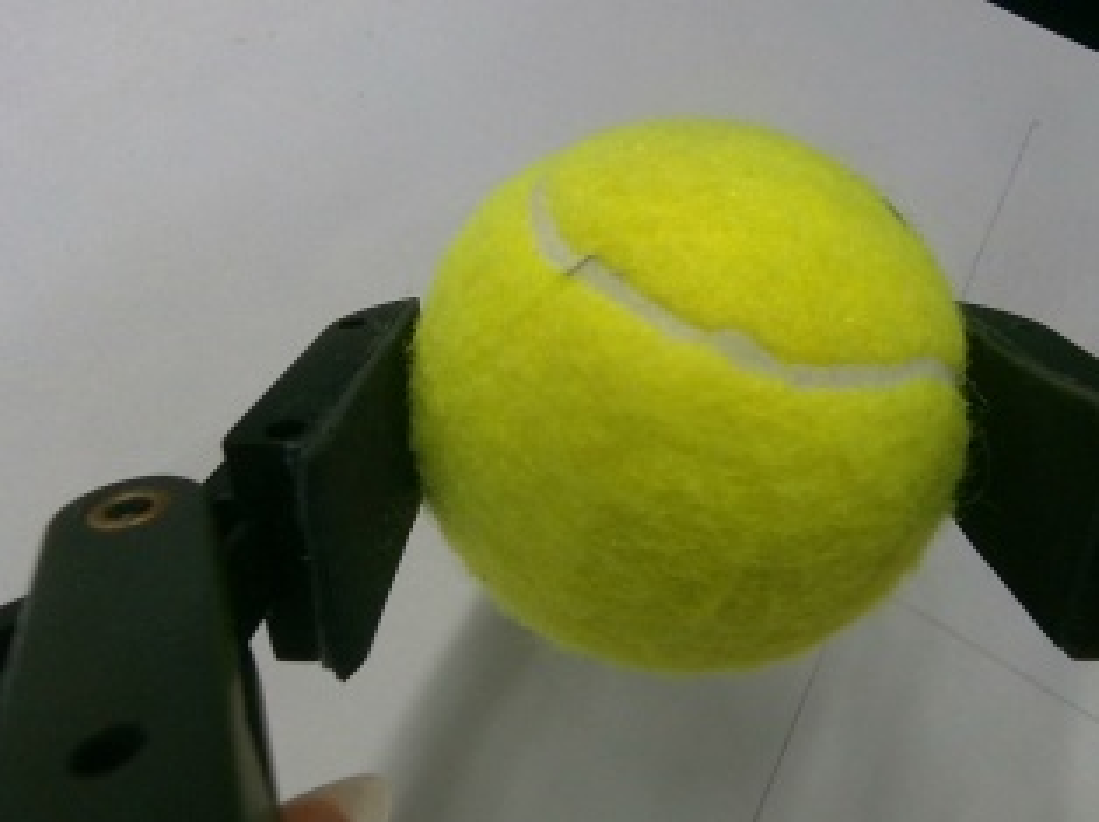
Prompt: Jaw opening for the yellow-green tennis ball? Roughly is fine.
Response: Approximately 0.06 m

Prompt: Quick one: depth of the yellow-green tennis ball? Roughly is fine.
Response: Approximately 0.07 m

